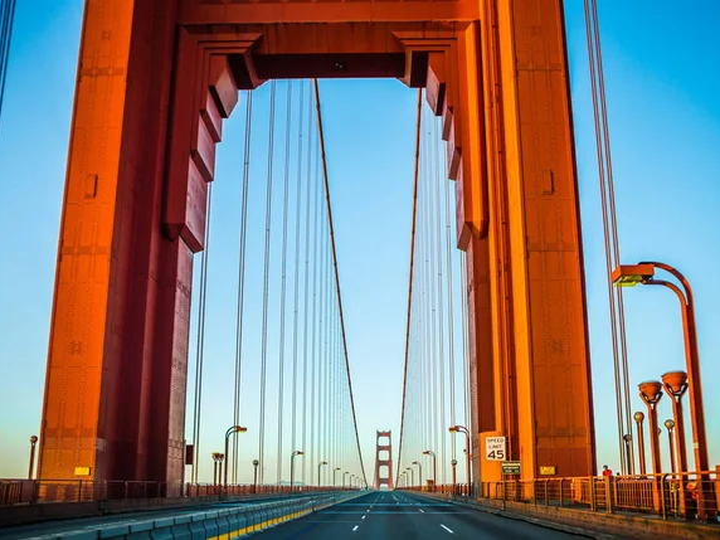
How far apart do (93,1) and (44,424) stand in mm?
16182

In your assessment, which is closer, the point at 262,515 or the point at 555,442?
the point at 262,515

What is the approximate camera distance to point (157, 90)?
31.5 meters

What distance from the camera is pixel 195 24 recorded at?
32861 mm

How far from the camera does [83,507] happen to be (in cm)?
2234

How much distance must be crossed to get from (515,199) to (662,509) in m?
16.3

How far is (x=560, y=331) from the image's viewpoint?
25.5 metres

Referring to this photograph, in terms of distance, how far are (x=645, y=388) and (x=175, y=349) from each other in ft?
63.3

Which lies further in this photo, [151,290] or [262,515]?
[151,290]

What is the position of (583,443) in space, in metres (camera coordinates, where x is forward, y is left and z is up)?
(24.88, -7.19, -5.59)

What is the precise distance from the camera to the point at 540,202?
26.8 meters

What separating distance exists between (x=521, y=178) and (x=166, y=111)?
14885mm

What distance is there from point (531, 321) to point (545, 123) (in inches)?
291

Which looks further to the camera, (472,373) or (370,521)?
(472,373)

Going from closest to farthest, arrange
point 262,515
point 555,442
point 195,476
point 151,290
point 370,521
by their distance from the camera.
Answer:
point 262,515 → point 370,521 → point 555,442 → point 151,290 → point 195,476

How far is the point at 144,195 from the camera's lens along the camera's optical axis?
98.0 feet

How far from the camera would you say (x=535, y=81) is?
28433mm

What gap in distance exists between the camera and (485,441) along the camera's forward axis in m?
28.3

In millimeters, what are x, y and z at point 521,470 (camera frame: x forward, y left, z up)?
(26271, -5498, -6804)

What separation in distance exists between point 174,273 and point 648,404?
19612 millimetres

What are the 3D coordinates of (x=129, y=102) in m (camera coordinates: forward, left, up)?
(28.76, 8.62, 6.25)

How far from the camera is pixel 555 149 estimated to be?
2758 centimetres

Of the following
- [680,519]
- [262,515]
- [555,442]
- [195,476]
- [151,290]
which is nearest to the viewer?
[680,519]
